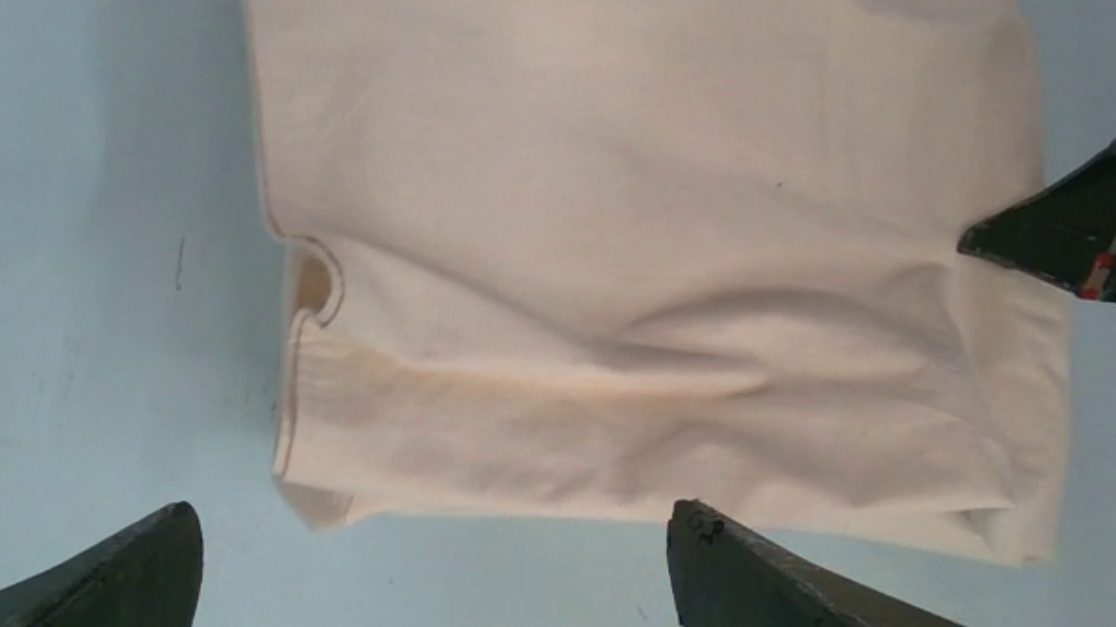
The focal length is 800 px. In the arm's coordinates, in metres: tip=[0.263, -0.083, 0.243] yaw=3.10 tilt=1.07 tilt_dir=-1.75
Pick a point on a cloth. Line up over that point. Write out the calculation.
Cloth: pixel (632, 182)
Where the gripper would land: (318, 548)
Gap right in the picture ≈ 0.137 m
Gap up in the picture ≈ 0.171 m
Picture right, in the arm's axes = (cos(yaw), sin(yaw)) = (cos(3.10), sin(3.10)) = (-0.999, 0.042)
Picture up, in the arm's axes = (-sin(yaw), cos(yaw)) = (-0.042, -0.999)
Move = gap right × picture right + gap up × picture up = 0.137 × (-0.999, 0.042) + 0.171 × (-0.042, -0.999) = (-0.144, -0.165) m
Target = tip + move = (0.263, -0.083) + (-0.144, -0.165) = (0.119, -0.248) m
Length of the move = √((-0.144)² + (-0.165)²) = 0.219 m
Already lined up (within 0.02 m)? 0.219 ≥ 0.02, so no
